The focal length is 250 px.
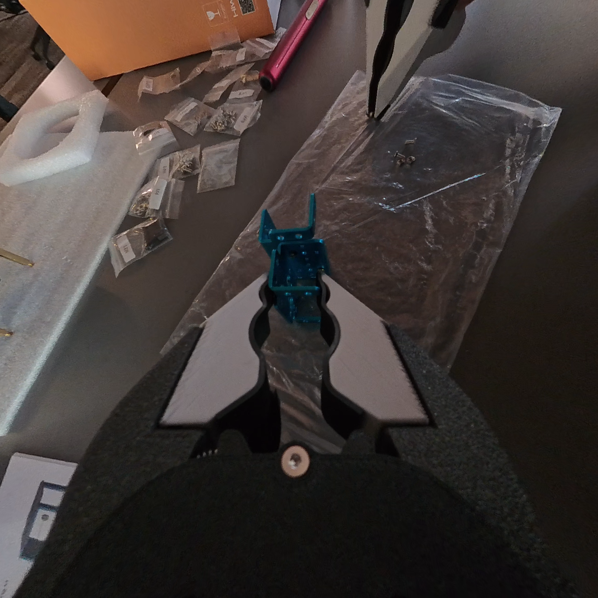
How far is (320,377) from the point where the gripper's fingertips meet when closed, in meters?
0.065

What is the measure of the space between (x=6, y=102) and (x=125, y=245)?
55.80 inches

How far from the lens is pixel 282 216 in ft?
0.677

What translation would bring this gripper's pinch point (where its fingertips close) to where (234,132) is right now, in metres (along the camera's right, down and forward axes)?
(-0.066, -0.155, 0.103)

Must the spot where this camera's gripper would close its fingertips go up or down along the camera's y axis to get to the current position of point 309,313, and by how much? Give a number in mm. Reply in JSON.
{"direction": "down", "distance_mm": 24}

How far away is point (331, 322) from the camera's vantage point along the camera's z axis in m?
0.100

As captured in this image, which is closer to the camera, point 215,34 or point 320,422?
point 320,422

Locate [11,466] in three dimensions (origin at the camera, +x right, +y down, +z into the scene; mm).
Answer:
(-207, 121, 181)

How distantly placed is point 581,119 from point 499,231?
0.110 m

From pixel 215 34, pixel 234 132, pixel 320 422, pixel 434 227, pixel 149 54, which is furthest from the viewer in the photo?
pixel 149 54

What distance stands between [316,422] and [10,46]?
4.782m

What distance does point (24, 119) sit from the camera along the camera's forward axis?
324mm

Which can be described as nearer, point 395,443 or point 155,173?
point 395,443

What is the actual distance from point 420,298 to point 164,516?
159 millimetres

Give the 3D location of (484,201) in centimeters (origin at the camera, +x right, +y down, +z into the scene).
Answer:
(12.8, -6.7, 17.4)

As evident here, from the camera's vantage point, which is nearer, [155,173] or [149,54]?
[155,173]

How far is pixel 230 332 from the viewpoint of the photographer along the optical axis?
0.298ft

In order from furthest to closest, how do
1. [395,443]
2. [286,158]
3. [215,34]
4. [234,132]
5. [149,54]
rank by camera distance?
[149,54] → [215,34] → [234,132] → [286,158] → [395,443]

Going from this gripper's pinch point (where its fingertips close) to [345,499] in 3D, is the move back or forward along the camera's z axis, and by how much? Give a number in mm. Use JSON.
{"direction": "back", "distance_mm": 106}

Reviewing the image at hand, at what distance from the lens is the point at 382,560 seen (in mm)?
40

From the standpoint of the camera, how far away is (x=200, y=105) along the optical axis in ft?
0.937

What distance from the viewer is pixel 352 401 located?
6.8cm

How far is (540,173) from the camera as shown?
0.172 meters

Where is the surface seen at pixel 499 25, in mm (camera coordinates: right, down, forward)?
(182, -249, 228)

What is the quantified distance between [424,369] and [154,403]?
78 millimetres

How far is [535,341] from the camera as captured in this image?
0.457 ft

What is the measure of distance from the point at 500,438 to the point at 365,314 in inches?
4.09
